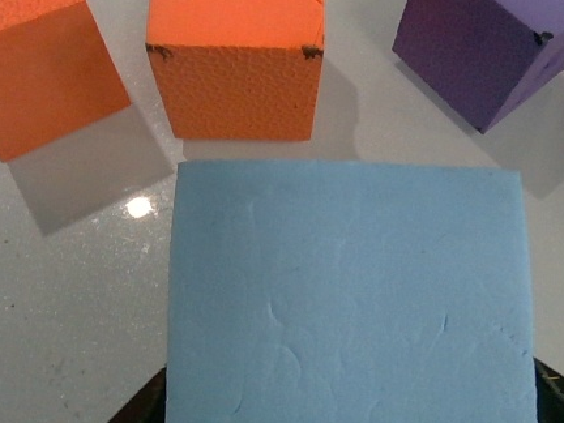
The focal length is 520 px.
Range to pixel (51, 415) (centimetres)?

Roughly 17.9 centimetres.

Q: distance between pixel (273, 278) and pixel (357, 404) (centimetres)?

Roughly 2.2 centimetres.

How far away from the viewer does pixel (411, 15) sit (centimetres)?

Roughly 21.9 centimetres.

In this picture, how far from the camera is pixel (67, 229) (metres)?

Roughly 0.209 metres.

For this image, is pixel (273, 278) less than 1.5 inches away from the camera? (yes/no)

No.

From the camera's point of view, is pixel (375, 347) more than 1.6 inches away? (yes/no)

Yes.

